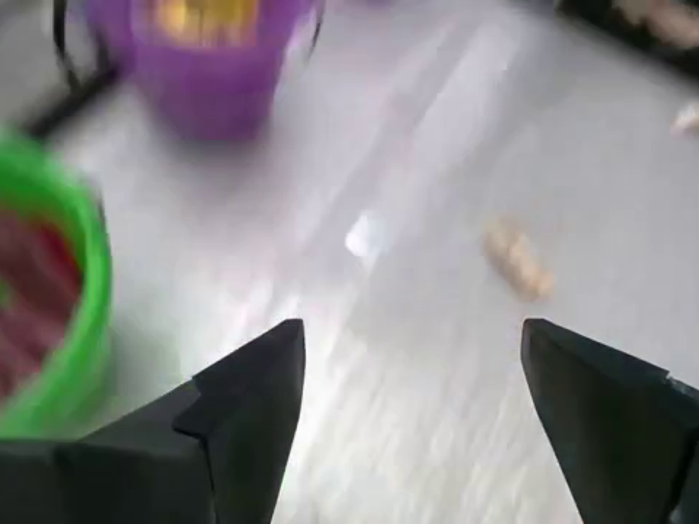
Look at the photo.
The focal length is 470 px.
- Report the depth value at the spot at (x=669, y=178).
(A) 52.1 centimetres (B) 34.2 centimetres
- A
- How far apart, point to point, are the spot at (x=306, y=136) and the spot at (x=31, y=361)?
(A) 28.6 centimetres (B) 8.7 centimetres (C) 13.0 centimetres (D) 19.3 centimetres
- A
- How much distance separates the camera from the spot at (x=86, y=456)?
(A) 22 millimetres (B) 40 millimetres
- B
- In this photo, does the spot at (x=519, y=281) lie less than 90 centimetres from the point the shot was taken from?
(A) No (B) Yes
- B
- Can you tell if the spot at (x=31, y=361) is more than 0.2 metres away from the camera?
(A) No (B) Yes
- B
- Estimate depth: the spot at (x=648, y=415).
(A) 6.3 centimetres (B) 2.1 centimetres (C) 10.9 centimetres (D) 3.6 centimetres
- A
